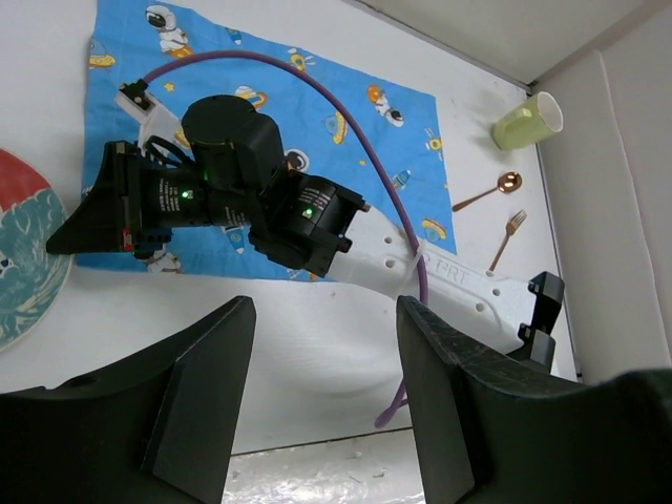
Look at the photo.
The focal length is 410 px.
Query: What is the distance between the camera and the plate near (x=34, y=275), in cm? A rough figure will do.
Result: The plate near (x=34, y=275) sits about 37cm away.
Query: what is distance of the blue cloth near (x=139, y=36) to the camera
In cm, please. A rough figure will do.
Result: The camera is 49cm from the blue cloth near (x=139, y=36).
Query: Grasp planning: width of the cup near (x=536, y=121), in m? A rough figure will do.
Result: 0.08m
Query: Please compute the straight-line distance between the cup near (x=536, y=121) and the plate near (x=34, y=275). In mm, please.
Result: That's roughly 793mm.
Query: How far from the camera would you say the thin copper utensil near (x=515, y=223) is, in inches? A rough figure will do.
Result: I'd say 32in.
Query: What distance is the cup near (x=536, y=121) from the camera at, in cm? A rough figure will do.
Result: About 75cm from the camera.
